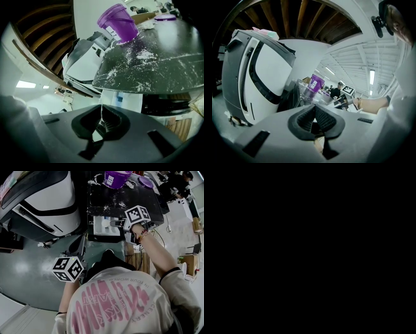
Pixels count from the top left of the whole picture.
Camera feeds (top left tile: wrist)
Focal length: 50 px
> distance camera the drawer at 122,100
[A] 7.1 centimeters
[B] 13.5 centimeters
B
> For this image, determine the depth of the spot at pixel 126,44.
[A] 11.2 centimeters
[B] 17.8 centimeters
B
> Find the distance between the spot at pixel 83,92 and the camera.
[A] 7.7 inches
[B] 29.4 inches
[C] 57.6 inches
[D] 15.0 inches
C
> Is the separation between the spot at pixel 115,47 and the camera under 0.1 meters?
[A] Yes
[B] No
B
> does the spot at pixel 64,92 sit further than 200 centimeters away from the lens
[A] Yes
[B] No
A
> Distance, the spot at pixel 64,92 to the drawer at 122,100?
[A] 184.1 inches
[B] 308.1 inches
A
